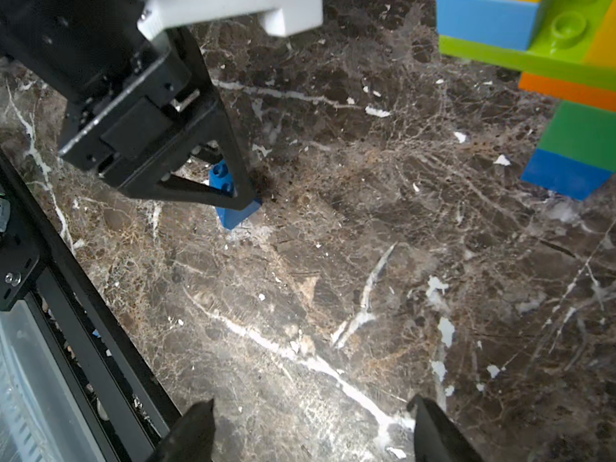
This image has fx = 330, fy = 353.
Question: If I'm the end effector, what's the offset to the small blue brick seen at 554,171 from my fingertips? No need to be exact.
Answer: 12 cm to the right, then 4 cm up, then 10 cm forward

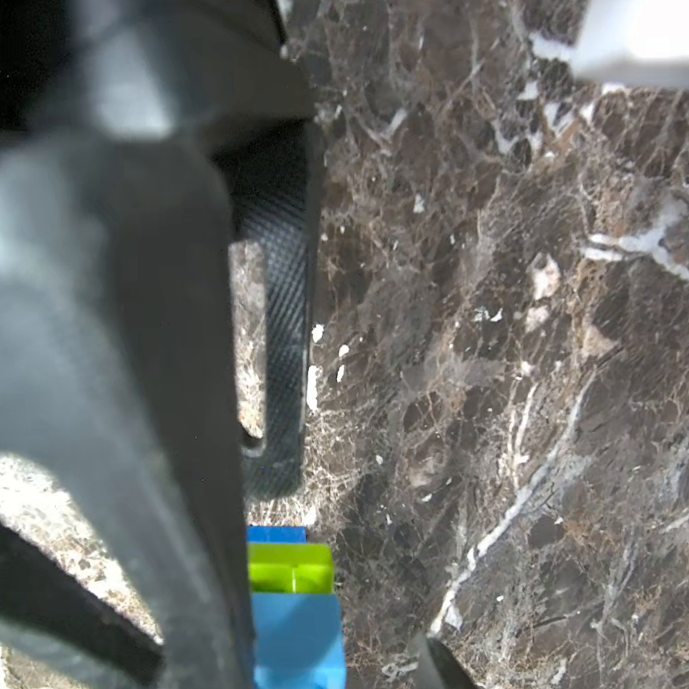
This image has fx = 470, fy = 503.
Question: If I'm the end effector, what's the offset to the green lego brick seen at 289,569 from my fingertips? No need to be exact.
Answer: 0 cm to the right, then 0 cm up, then 2 cm forward

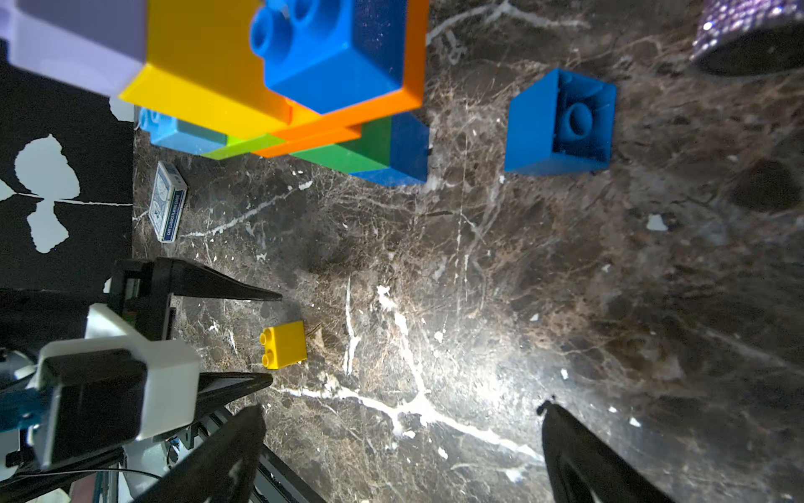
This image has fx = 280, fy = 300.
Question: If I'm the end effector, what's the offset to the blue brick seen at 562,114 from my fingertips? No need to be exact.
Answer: 7 cm to the right, then 9 cm up, then 7 cm forward

